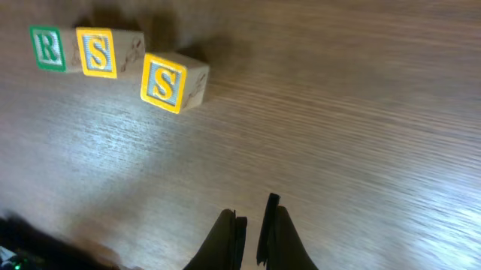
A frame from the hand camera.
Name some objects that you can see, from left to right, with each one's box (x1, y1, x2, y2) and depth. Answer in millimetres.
- wooden letter block: [29, 26, 82, 73]; 178 mm
- wooden letter block: [77, 28, 145, 79]; 164 mm
- wooden letter block: [141, 53, 209, 113]; 156 mm

